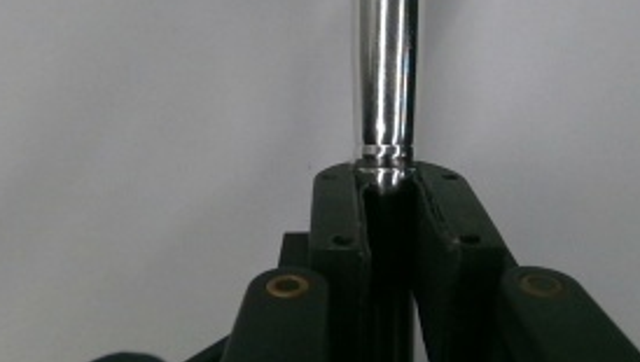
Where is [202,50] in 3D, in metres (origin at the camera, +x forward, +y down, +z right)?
(0.142, -0.037, -0.033)

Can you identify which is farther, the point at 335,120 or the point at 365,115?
the point at 335,120

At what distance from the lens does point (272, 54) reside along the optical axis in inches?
5.50

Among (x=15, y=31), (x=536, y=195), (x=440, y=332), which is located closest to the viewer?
(x=440, y=332)

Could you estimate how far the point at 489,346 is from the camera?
0.238 feet

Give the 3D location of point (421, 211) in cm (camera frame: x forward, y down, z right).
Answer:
(8.3, 0.5, 1.7)

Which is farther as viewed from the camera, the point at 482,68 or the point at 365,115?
the point at 482,68

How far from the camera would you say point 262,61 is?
0.458ft

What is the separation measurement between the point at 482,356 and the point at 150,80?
0.11m

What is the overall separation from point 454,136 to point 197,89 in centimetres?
7.1

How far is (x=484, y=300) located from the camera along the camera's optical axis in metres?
0.07

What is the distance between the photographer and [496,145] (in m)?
0.13

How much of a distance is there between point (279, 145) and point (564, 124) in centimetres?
7.5

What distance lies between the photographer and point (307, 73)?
5.43 inches

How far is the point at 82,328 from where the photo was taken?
0.451 feet

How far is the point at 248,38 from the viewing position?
0.14 meters

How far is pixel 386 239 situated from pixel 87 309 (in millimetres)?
93

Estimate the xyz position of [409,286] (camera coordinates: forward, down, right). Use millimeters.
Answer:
(88, 18, 16)

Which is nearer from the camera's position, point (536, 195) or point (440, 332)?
point (440, 332)

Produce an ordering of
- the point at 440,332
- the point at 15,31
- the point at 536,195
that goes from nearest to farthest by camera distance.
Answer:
the point at 440,332 → the point at 536,195 → the point at 15,31

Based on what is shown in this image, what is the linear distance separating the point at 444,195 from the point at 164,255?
0.278 ft

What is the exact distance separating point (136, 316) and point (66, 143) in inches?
2.05

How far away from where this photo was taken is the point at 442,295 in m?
0.07
